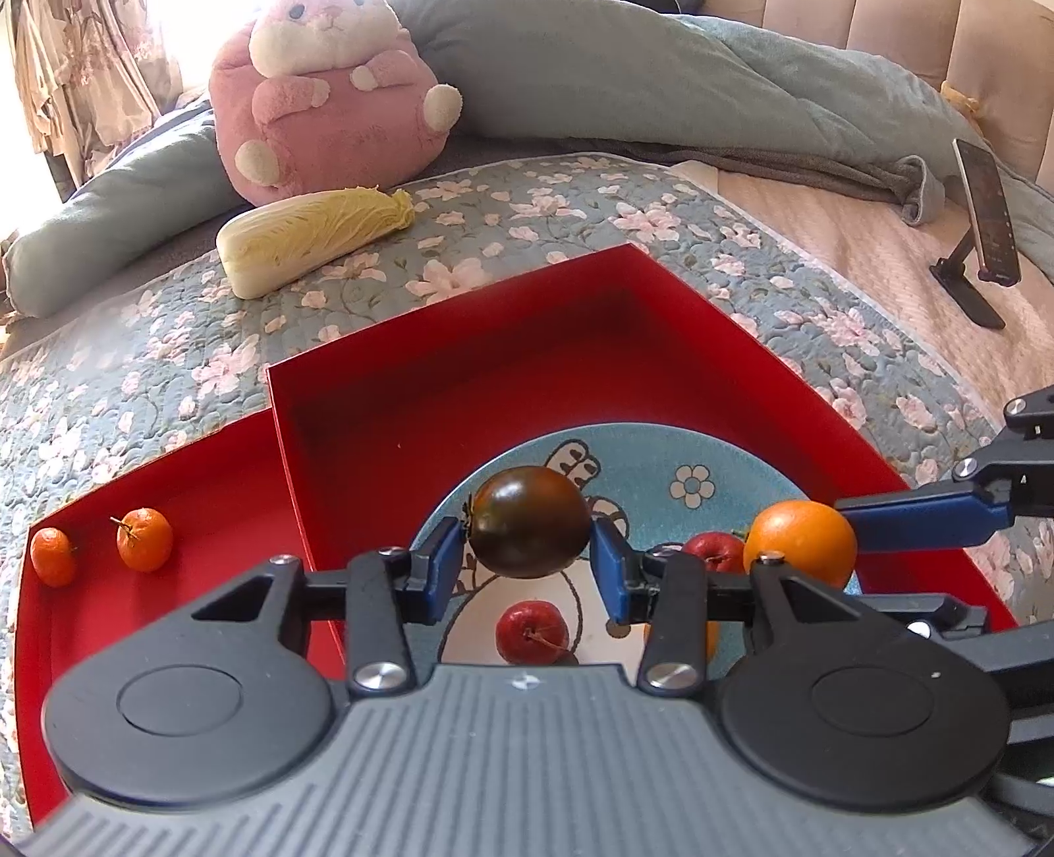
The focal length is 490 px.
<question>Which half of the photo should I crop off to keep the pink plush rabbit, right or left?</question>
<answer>Right.</answer>
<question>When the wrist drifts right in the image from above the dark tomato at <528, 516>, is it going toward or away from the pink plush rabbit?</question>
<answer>Away from.</answer>
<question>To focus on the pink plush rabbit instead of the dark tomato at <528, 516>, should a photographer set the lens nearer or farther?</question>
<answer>Farther.</answer>
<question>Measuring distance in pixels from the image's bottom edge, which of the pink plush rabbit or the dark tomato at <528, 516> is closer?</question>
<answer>The dark tomato.</answer>
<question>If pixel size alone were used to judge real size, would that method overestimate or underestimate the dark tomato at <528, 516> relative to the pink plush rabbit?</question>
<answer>Overestimate.</answer>
